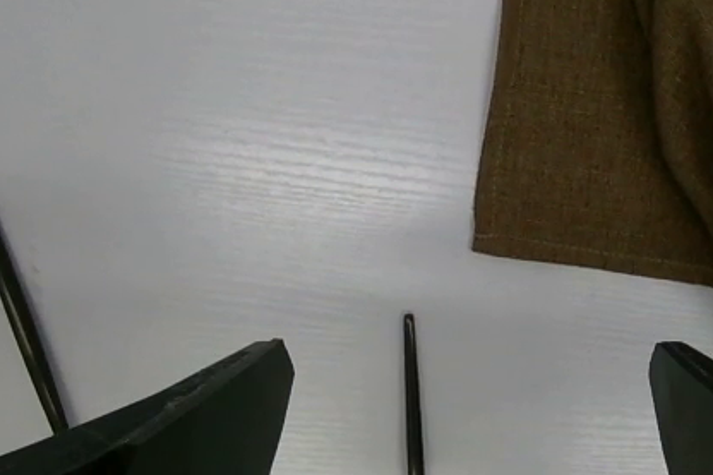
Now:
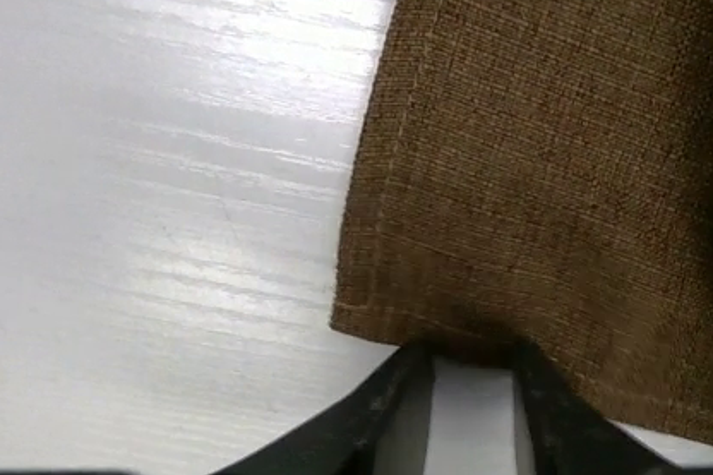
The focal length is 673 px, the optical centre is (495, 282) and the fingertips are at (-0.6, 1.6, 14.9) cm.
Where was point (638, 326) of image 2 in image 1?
[631, 221]
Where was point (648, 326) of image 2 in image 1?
[636, 219]
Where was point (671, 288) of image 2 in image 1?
[645, 197]
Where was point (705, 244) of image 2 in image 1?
[657, 173]
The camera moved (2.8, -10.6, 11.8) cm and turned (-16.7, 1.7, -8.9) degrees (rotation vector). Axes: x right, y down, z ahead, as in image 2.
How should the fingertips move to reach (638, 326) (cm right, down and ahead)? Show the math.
Match in image 1: (631, 221)
Lens distortion: small
With the camera's turn undone = (631, 221) rotated by (16.7, -1.7, 8.9) degrees = (643, 36)
Shift in y = 36 − 326 = -290 px
Pixels from centre = 36 − 282 = -246 px
Depth = (focal length × move down − pixels from centre × move ahead) / shift = (673 × (-10.6) − (-246) × 11.8) / (-290) = (-7133.8 − (-2902.8)) / (-290) = -4231 / (-290) = 14.6 cm
Right of the camera = (x − centre x) × depth / focal length = (638 − 495) × 14.6 / 673 = 3.1 cm
Down from the camera = (y − centre y) × depth / focal length = (326 − 282) × 14.6 / 673 = 1.0 cm
Offset = (right, down, depth) − fingertips = (3.1, 1.0, 14.6) − (-0.6, 1.6, 14.9) = (3.7, -0.6, -0.3) cm
Between the fingers? maybe
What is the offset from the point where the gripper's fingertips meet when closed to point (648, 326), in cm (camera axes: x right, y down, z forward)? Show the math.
Match in image 1: (636, 219)
Lens distortion: small
With the camera's turn undone = (636, 219) rotated by (16.7, -1.7, 8.9) degrees = (649, 35)
Shift in y = 35 − 326 = -291 px
Pixels from centre = 35 − 282 = -247 px
Depth = (focal length × move down − pixels from centre × move ahead) / shift = (673 × (-10.6) − (-247) × 11.8) / (-291) = (-7133.8 − (-2914.6)) / (-291) = -4219.2 / (-291) = 14.5 cm
Right of the camera = (x − centre x) × depth / focal length = (648 − 495) × 14.5 / 673 = 3.3 cm
Down from the camera = (y − centre y) × depth / focal length = (326 − 282) × 14.5 / 673 = 0.9 cm
Offset = (right, down, depth) − fingertips = (3.3, 0.9, 14.5) − (-0.6, 1.6, 14.9) = (3.9, -0.7, -0.4) cm
Between the fingers? maybe
